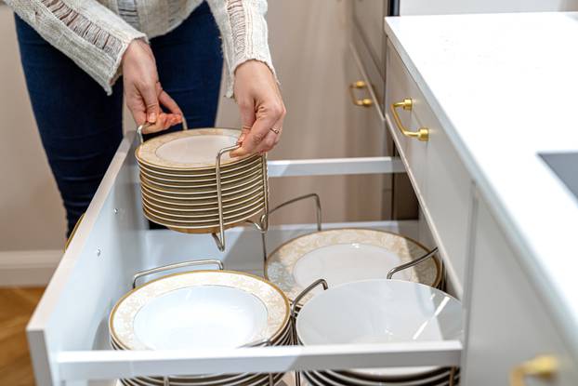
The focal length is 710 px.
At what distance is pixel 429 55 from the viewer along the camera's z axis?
1.00 metres

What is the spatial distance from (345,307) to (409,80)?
14.1 inches

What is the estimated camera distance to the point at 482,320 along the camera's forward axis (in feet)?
2.19

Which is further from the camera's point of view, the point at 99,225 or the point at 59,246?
the point at 59,246

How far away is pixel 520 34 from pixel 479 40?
0.24 ft

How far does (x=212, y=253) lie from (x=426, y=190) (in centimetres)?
46

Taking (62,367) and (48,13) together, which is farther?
(48,13)

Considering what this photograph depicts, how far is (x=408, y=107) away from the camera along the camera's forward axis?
1.06m

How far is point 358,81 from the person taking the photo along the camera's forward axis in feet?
6.21

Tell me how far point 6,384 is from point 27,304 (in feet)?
1.30

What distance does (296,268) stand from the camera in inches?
46.7

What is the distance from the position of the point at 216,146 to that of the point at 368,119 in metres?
0.74

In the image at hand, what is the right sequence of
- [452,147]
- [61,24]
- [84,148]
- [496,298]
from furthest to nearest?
[84,148] → [61,24] → [452,147] → [496,298]

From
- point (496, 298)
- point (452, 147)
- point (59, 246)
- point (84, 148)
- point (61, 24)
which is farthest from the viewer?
point (59, 246)

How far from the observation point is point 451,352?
0.72 m

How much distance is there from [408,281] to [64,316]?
0.49 m

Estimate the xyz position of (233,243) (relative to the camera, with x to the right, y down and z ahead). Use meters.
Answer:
(-0.10, 0.09, 1.25)

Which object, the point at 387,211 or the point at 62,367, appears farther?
the point at 387,211

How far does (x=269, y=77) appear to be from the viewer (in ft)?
3.33

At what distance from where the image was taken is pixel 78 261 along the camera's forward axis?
0.82 metres

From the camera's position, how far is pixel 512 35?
1.10 metres

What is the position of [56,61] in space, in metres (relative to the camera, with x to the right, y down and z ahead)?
(-0.41, -0.23, 1.27)

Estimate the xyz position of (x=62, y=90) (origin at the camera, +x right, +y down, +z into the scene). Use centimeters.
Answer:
(-41, -18, 129)
